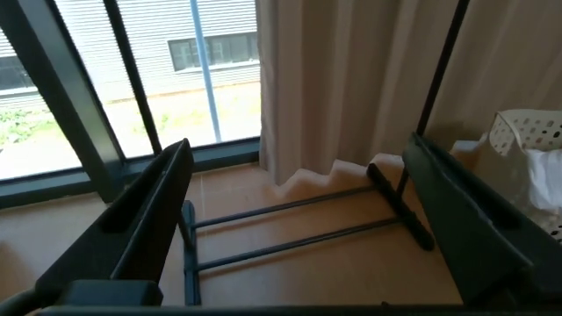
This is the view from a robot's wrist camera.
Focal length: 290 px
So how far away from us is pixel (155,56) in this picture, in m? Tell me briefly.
Along the camera's viewing axis, pixel (155,56) is 1.108 metres out.

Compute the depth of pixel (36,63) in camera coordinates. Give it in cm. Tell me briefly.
In this image, the depth of pixel (36,63) is roughly 85.4 centimetres.

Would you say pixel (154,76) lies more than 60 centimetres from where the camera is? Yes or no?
Yes.

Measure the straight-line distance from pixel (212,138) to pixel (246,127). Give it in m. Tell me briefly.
Pixel (246,127) lies at a distance from pixel (212,138) of about 0.165 metres.

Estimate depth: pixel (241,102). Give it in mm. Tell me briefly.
The camera is separated from pixel (241,102) by 1278 millimetres.

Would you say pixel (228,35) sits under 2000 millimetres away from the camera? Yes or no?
Yes.

